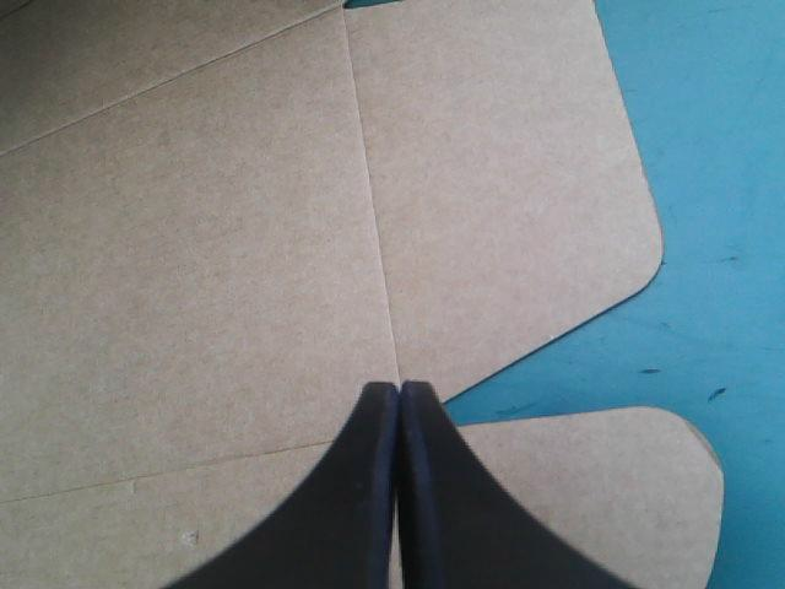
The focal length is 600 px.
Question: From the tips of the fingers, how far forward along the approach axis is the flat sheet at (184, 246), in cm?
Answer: 15.7 cm.

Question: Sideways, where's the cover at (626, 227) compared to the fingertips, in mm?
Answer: Right: 76 mm.

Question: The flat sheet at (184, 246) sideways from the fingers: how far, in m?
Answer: Left: 0.095 m.

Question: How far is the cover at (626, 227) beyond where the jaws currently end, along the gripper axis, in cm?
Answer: 9.1 cm.

